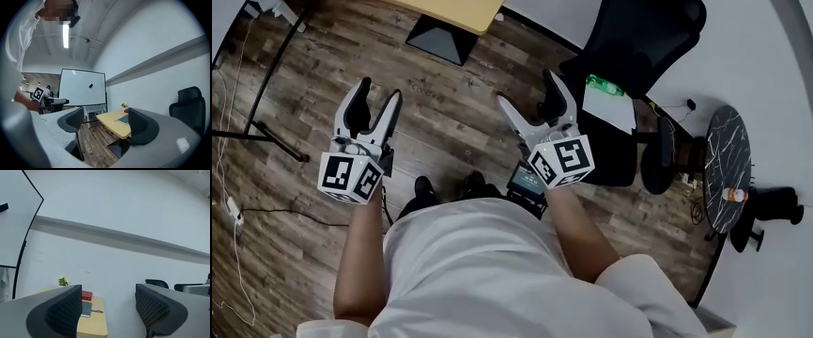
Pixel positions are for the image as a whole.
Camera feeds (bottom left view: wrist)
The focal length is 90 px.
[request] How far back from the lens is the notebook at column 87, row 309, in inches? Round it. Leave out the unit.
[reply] 25
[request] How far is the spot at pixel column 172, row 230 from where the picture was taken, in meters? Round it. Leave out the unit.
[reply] 1.01
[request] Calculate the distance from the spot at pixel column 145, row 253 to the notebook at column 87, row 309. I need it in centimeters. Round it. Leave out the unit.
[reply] 89
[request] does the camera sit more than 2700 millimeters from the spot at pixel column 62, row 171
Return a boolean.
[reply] false
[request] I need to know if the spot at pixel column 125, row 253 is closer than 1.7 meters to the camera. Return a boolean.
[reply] true
